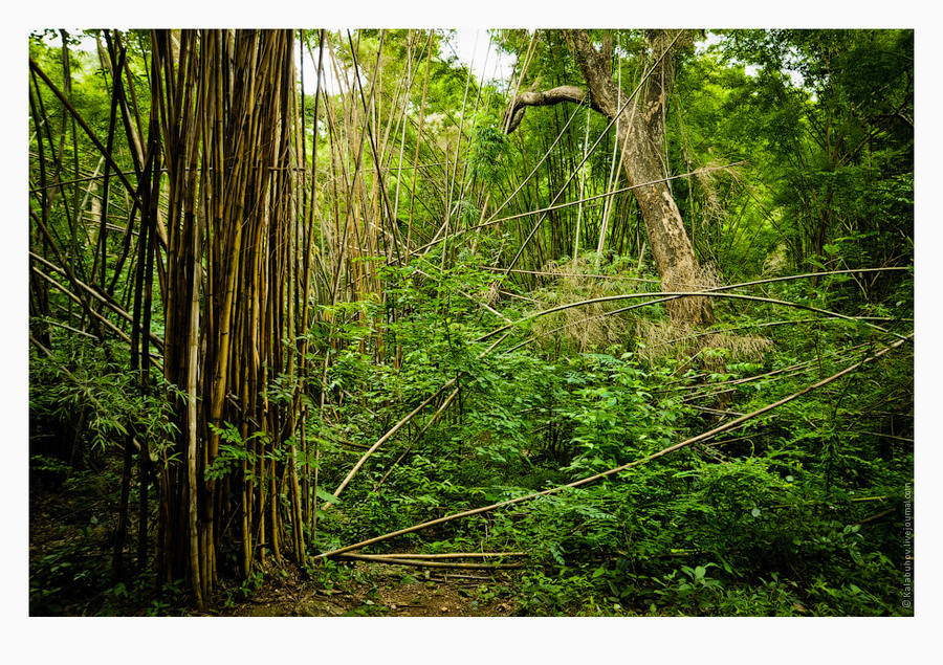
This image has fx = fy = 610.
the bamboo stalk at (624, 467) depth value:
3.95 m.
